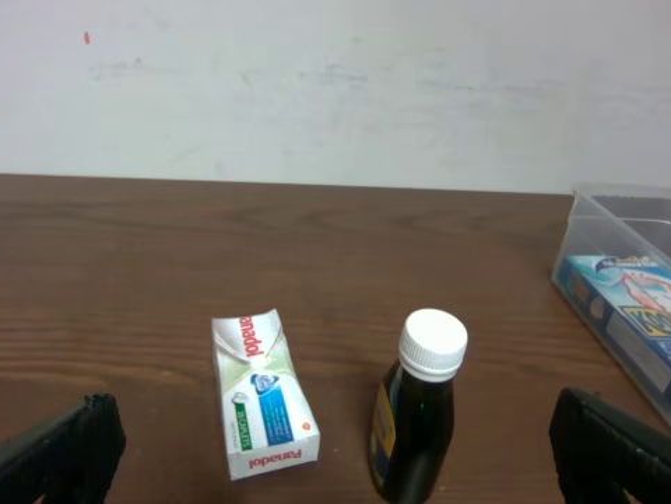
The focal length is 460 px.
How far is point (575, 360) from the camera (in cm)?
36.2
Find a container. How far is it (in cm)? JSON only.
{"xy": [666, 228], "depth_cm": 43.3}
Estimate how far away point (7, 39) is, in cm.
50.0
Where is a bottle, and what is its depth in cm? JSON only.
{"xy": [411, 433], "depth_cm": 22.1}
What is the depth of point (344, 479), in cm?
26.2
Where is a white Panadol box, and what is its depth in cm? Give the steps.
Pixel: (271, 433)
Edge pixels: (220, 400), (299, 387)
Span in pixels = √((299 - 220)² + (400 - 387)²) = 80 px
True span ≈ 4.7 cm
Distance from the camera = focal length · true span / span in pixels = 460 · 4.7 / 80 = 27.0 cm
